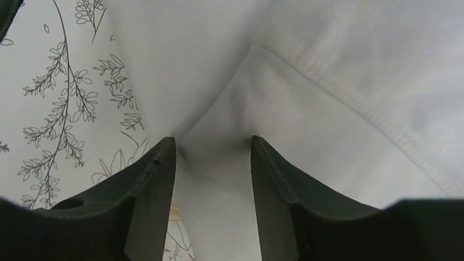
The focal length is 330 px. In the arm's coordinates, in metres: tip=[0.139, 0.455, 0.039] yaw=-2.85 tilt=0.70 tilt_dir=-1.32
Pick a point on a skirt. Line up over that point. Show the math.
Skirt: at (348, 25)
Spot straight below the gripper: (212, 137)
Gap right in the picture ≈ 0.066 m
Gap up in the picture ≈ 0.054 m
Picture right, in the arm's axes = (cos(yaw), sin(yaw)) = (cos(-2.85), sin(-2.85)) = (-0.958, -0.287)
Picture up, in the arm's axes = (-sin(yaw), cos(yaw)) = (0.287, -0.958)
Move = gap right × picture right + gap up × picture up = 0.066 × (-0.958, -0.287) + 0.054 × (0.287, -0.958) = (-0.048, -0.071) m
Goal = tip + move = (0.139, 0.455) + (-0.048, -0.071) = (0.091, 0.384) m
Length of the move = √((-0.048)² + (-0.071)²) = 0.086 m
Lined up before the move (within 0.02 m)? 0.086 ≥ 0.02, so no
